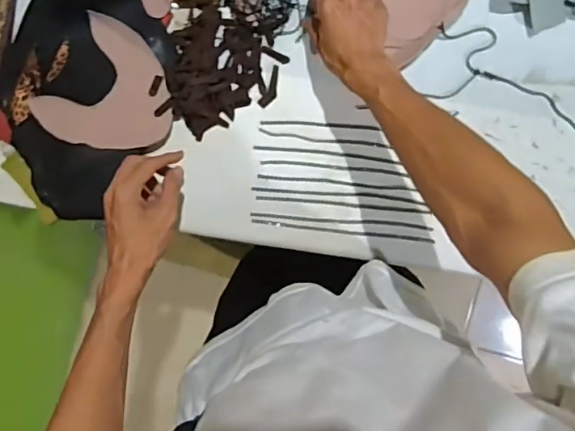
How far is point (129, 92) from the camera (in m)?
0.649
